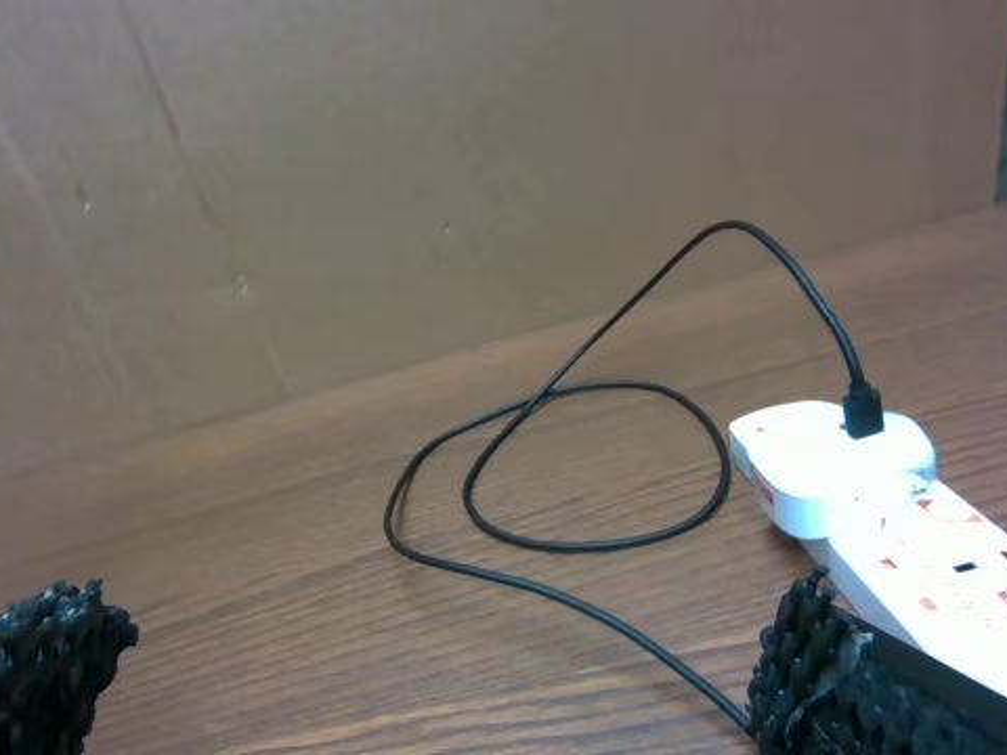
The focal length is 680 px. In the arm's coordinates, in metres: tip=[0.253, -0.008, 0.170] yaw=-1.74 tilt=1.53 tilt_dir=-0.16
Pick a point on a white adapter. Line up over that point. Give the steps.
White adapter: pixel (940, 579)
Where the gripper would land: below the image
Gap right in the image ≈ 0.150 m
Gap up in the image ≈ 0.123 m
Image right, in the arm's axes = (cos(yaw), sin(yaw)) = (cos(-1.74), sin(-1.74)) = (-0.168, -0.986)
Image up, in the arm's axes = (-sin(yaw), cos(yaw)) = (0.986, -0.168)
Move = gap right · image right + gap up · image up = 0.150 · (-0.168, -0.986) + 0.123 · (0.986, -0.168) = (0.096, -0.169) m
Target = tip + move = (0.253, -0.008) + (0.096, -0.169) = (0.349, -0.177) m
Distance to move = √(0.096² + (-0.169)²) = 0.194 m
Lined up already (within 0.02 m)? 0.194 ≥ 0.02, so no
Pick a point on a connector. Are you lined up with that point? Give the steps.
Connector: pixel (861, 401)
Where the gripper would land: below the image
Gap right in the image ≈ 0.155 m
Gap up in the image ≈ 0.187 m
Image right, in the arm's axes = (cos(yaw), sin(yaw)) = (cos(-1.74), sin(-1.74)) = (-0.168, -0.986)
Image up, in the arm's axes = (-sin(yaw), cos(yaw)) = (0.986, -0.168)
Move = gap right · image right + gap up · image up = 0.155 · (-0.168, -0.986) + 0.187 · (0.986, -0.168) = (0.158, -0.184) m
Target = tip + move = (0.253, -0.008) + (0.158, -0.184) = (0.411, -0.192) m
Distance to move = √(0.158² + (-0.184)²) = 0.243 m
Lined up (within 0.02 m)? 0.243 ≥ 0.02, so no
